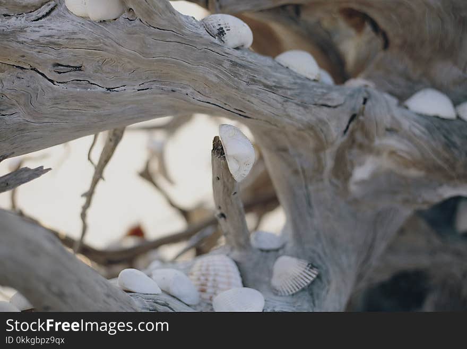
What's the grasp width for the driftwood branch seen at (228,199), in centimeters?
Answer:
2.5 cm
Tell me how long the white seashell seen at (236,151) is, end to end. I need it in centimeters.
Answer:
5.0 cm
The driftwood branch seen at (228,199), length end to end, in centimeters?
Answer:
11.1 cm
How long is it, the thin bare twig seen at (97,176), in centimeters?
Answer:
12.9 cm
What's the distance to the thin bare twig seen at (97,176) from the camera position, in centimeters?
Answer:
82.5 cm
